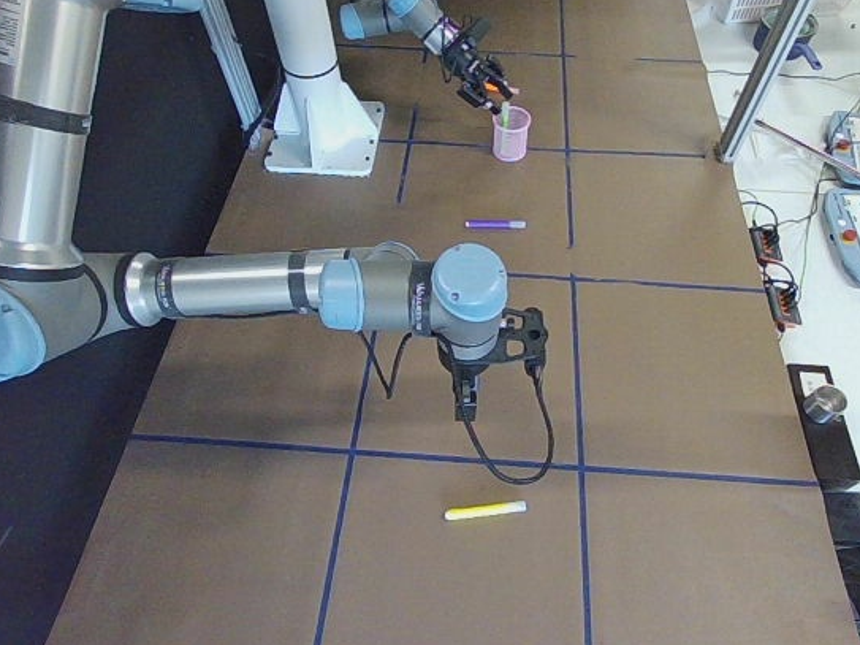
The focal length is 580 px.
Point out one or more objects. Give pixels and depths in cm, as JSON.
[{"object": "small metal cup", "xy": [825, 403], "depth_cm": 109.1}, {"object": "purple highlighter pen", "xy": [469, 224], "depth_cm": 132.1}]
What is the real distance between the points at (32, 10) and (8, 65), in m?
0.06
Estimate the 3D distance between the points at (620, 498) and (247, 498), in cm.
62.2
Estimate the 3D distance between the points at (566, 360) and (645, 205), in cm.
46.3
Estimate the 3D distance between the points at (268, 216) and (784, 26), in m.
1.15
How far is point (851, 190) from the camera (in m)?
1.50
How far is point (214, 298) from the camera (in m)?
0.72
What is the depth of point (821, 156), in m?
1.57
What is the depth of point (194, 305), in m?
0.72
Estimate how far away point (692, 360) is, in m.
1.13
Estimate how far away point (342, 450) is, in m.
1.02
